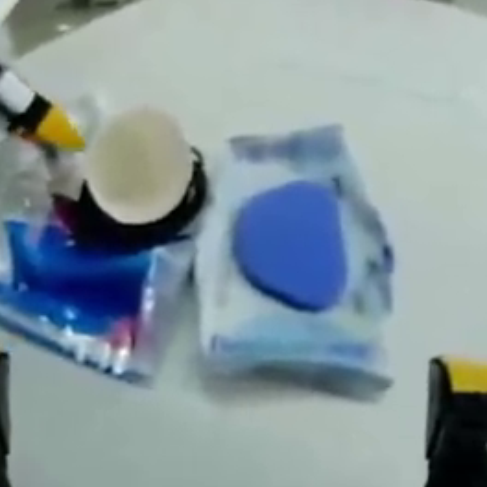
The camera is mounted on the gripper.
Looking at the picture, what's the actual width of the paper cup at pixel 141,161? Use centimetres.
approx. 7.3cm
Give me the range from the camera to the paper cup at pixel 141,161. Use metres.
approx. 0.251m
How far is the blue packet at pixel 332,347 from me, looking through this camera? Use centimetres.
approx. 18.8cm
